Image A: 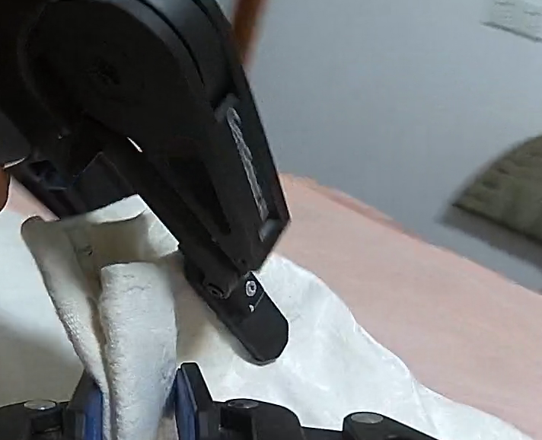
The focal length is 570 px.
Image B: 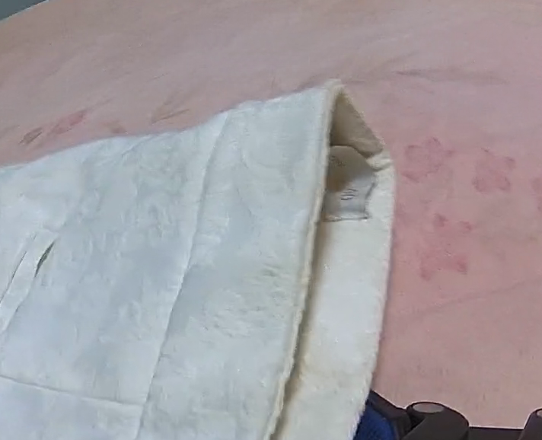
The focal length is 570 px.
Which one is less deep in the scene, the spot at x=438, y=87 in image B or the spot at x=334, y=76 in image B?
The spot at x=438, y=87 in image B.

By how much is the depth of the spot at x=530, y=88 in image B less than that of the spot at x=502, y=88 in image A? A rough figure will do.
4 feet.

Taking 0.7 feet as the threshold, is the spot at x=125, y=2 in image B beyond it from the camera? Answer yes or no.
Yes.

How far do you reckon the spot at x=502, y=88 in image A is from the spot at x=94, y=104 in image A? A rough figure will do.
About 5 feet.

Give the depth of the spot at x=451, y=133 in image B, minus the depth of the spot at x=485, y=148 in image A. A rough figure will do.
-4 feet.

